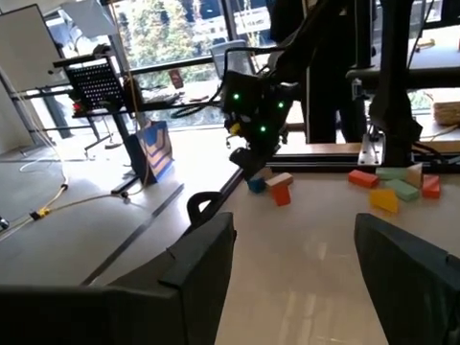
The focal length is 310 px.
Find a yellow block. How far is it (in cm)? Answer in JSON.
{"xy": [383, 199], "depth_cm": 57.7}
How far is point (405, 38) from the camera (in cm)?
56.2
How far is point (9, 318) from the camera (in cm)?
3.7
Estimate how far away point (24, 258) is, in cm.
229.3
